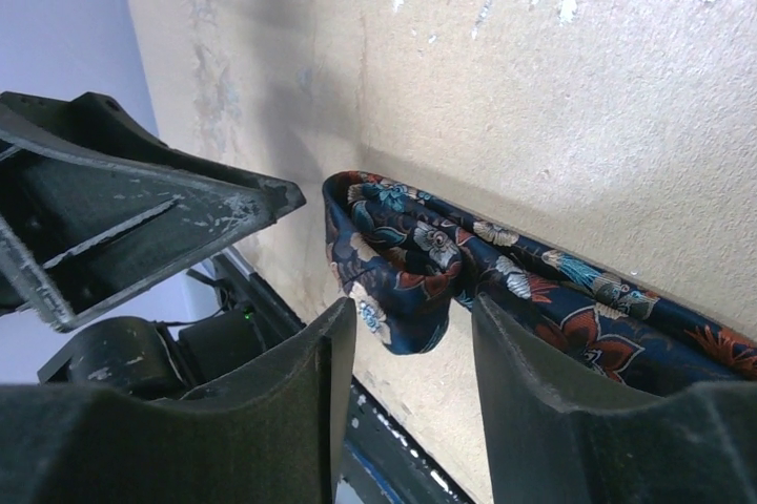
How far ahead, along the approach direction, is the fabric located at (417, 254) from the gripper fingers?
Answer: 2.5 centimetres
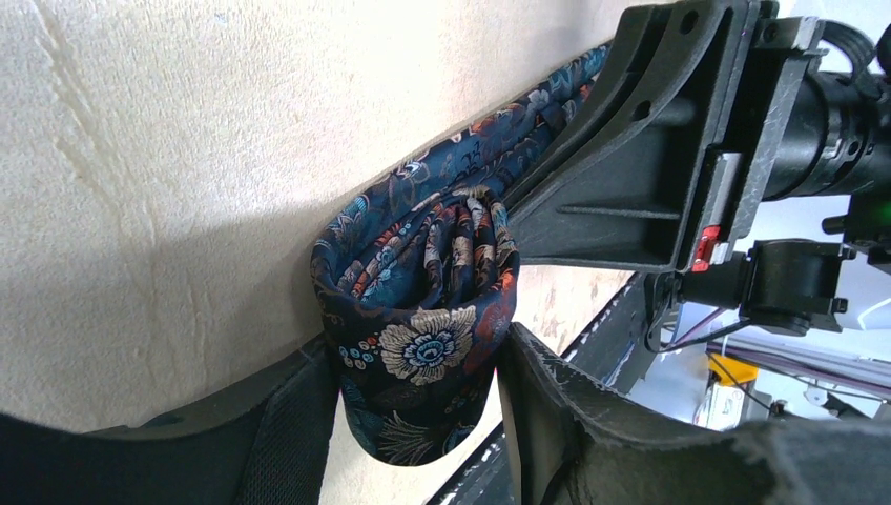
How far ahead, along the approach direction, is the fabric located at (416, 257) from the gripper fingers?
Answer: 2.2 centimetres
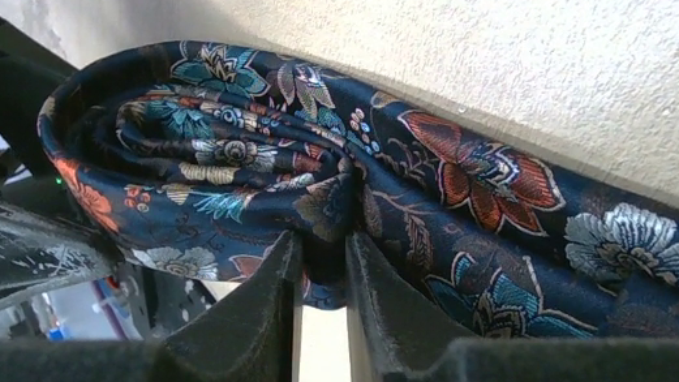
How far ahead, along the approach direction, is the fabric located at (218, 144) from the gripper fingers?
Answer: 2.2 centimetres
